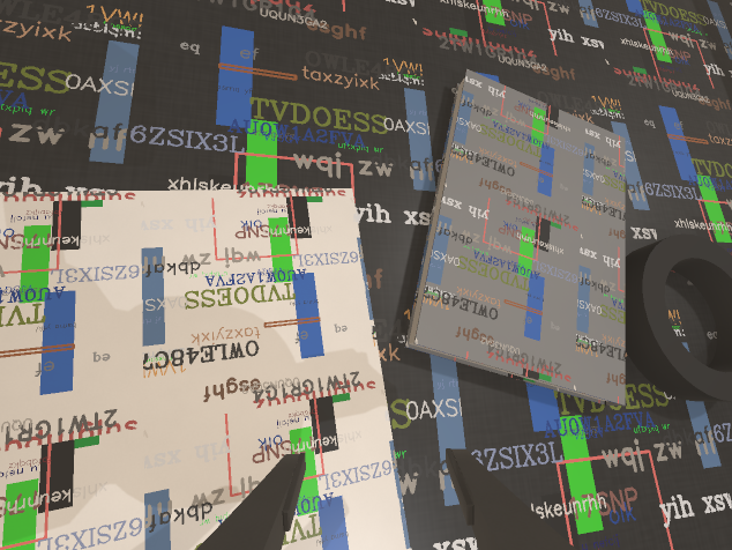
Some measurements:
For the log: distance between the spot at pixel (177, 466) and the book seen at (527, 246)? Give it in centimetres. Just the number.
22

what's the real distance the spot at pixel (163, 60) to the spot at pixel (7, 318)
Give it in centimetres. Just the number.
16

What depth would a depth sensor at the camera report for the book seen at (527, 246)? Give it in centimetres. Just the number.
25

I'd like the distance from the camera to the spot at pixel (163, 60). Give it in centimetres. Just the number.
23

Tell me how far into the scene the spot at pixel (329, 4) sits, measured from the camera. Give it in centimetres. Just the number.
28

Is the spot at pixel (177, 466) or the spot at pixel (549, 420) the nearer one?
spot at pixel (177, 466)

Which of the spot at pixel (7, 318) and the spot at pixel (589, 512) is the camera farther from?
spot at pixel (589, 512)

